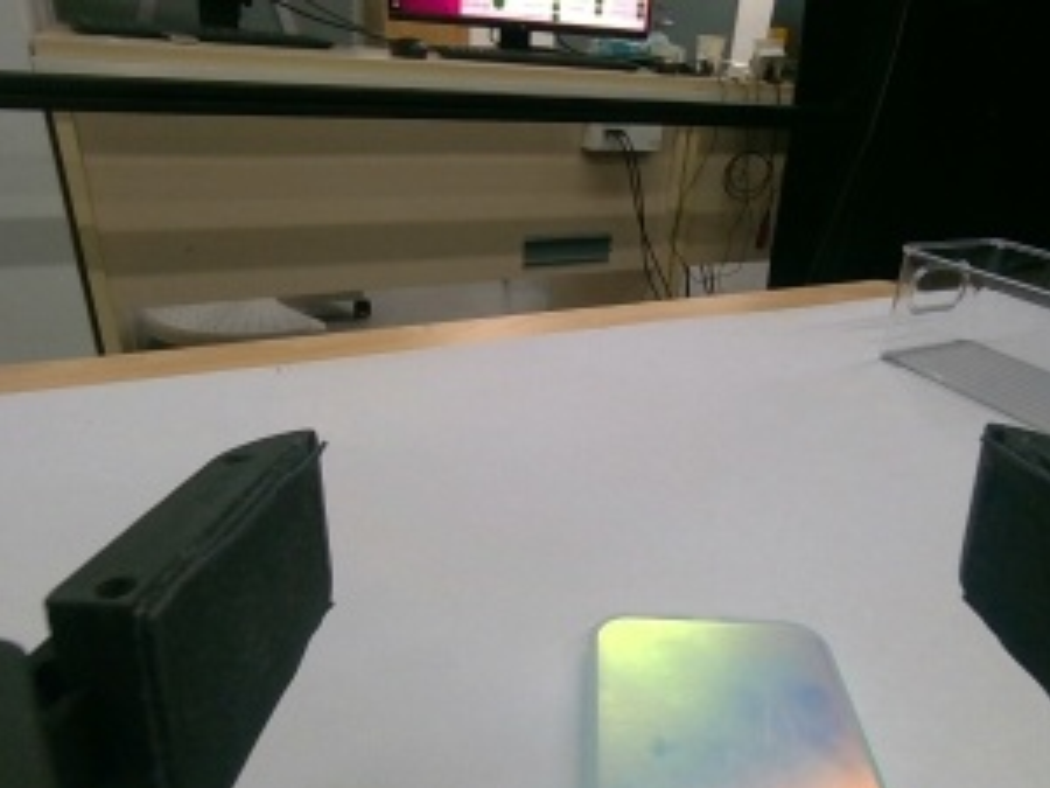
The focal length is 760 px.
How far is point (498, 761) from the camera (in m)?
0.20
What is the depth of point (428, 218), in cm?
146.6
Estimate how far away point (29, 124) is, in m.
1.11
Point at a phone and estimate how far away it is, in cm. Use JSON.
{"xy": [729, 761], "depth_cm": 20.3}
